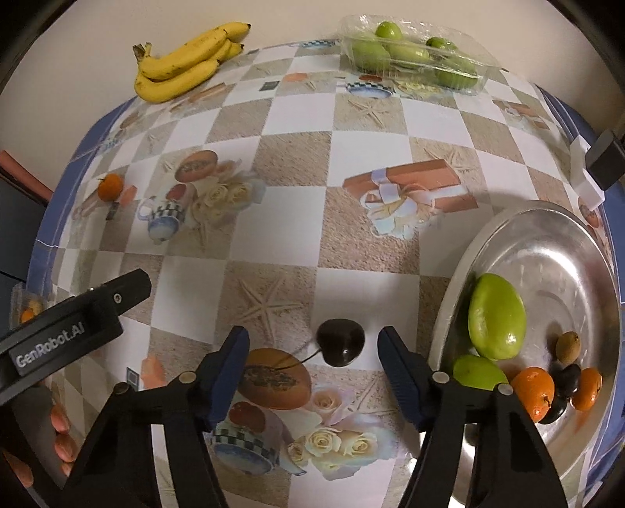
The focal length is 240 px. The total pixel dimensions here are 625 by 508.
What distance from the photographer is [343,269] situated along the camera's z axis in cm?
15.3

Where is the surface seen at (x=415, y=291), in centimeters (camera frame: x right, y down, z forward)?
(6.6, 1.5, 14.2)

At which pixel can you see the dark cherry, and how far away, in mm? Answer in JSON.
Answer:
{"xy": [341, 347], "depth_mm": 123}

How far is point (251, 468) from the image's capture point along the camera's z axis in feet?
0.40

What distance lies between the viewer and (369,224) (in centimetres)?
15.8

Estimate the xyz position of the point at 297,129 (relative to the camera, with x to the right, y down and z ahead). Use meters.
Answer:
(-0.012, -0.127, 0.192)

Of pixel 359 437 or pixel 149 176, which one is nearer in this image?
pixel 359 437

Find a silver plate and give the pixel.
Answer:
(547, 250)

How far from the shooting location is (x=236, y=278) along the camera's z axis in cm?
16.4

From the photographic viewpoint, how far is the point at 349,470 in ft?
0.38

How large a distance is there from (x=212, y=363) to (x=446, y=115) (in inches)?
10.79

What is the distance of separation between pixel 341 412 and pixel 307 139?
211 mm

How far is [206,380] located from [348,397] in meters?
0.09

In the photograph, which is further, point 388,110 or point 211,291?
point 388,110

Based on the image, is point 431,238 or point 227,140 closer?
point 431,238

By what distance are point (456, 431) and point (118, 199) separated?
1.165ft

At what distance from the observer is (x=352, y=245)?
6.16 inches

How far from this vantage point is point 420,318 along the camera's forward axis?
13.7cm

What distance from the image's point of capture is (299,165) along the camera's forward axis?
0.593 ft
